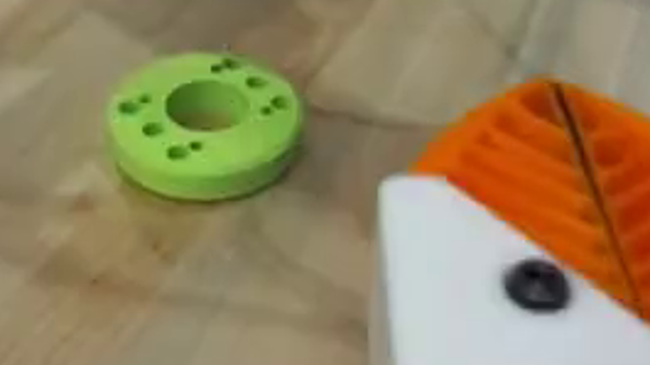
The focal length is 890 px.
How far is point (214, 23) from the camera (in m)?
0.501
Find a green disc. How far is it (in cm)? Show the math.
Location: (204, 111)
Edges: (109, 127), (300, 127)
Apparent size = 300 - 109 = 191 px
Physical size: about 8.5 cm
Distance = focal length * physical size / apparent size = 890 * 8.5 / 191 = 39.6 cm
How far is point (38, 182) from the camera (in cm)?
39.0
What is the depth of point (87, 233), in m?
0.369
